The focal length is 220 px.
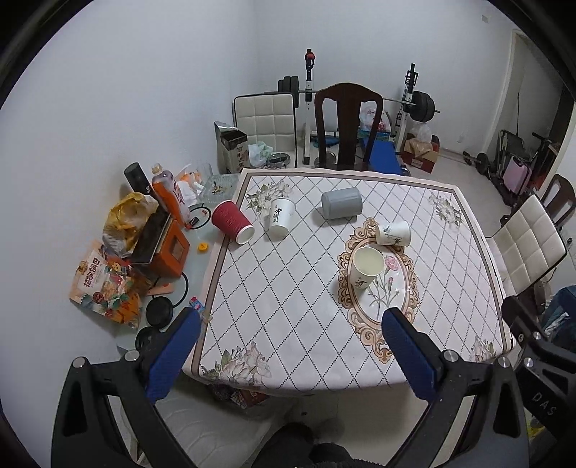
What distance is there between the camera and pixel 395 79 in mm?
1586

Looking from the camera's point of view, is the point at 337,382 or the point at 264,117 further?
the point at 264,117

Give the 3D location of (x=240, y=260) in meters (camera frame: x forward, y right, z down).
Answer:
(0.561, -0.125, 0.042)

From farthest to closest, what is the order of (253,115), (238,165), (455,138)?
(455,138), (253,115), (238,165)

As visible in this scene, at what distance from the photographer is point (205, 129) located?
36.45 inches

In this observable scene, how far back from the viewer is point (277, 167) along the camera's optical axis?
1.282 meters

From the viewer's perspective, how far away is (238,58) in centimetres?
113.4

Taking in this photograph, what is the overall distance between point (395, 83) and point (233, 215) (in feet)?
7.444

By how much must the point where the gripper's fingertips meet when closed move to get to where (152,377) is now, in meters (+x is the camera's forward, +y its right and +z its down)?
(-0.072, -0.050, 0.015)

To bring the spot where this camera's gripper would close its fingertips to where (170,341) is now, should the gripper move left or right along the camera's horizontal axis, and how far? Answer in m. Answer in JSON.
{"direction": "left", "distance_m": 0.050}

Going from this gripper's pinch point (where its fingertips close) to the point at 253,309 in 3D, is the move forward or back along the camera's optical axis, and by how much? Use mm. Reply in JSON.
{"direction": "forward", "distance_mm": 350}

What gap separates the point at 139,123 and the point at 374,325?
85.8cm

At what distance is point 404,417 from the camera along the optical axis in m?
0.742

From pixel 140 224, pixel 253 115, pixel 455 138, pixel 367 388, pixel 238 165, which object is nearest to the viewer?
pixel 367 388

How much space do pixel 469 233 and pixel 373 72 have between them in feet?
6.430

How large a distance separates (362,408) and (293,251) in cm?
89.7

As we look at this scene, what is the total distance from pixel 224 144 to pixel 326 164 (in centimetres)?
65.3

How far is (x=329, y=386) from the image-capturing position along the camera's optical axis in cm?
37.0

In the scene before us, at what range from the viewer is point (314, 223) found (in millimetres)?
622

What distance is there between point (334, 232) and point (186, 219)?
0.447m

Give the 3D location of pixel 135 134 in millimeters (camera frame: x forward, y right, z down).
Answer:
(490, -465, -331)

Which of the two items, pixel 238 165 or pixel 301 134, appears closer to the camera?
pixel 238 165

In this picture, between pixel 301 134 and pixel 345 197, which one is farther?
pixel 301 134

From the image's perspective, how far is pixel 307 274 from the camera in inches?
20.72

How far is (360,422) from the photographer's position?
30.32 inches

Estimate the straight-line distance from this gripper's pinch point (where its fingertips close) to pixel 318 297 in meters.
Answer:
0.376

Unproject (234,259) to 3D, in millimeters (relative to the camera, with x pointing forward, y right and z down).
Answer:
(563, -143, 40)
